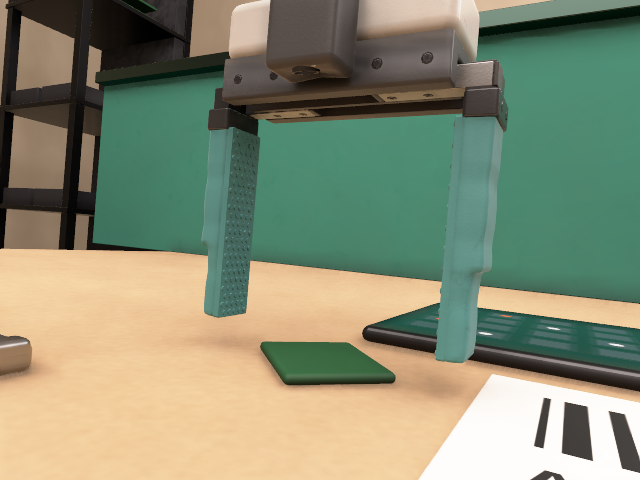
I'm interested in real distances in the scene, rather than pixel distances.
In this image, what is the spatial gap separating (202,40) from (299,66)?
268.3 centimetres

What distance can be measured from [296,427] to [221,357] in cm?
8.6

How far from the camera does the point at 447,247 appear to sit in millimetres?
186

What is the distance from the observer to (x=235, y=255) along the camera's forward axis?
0.248 metres

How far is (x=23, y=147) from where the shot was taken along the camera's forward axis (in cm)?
199.9

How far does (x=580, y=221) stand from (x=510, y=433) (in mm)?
699

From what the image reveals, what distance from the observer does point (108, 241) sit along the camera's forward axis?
1284mm

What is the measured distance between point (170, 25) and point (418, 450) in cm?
185.2

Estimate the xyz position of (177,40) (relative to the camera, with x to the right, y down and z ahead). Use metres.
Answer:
(-0.513, -0.718, 1.692)

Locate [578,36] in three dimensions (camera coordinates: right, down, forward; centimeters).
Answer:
(41.7, -32.9, 75.9)

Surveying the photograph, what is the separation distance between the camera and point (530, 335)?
0.965 ft

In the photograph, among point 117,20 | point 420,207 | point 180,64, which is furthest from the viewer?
point 117,20

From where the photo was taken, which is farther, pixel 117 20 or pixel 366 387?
pixel 117 20

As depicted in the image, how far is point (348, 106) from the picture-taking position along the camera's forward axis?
224 mm

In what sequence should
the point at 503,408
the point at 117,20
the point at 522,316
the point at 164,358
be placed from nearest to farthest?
1. the point at 503,408
2. the point at 164,358
3. the point at 522,316
4. the point at 117,20

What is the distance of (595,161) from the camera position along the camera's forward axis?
0.741 meters

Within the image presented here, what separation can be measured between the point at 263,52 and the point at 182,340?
0.153 m

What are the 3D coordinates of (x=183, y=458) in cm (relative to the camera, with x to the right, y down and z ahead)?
(-3.6, 5.7, 12.3)

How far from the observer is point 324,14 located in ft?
0.585

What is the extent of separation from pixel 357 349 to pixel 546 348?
0.106 metres

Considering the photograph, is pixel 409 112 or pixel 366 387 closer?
pixel 366 387

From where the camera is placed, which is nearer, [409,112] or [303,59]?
[303,59]

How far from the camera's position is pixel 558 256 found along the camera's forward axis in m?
0.761
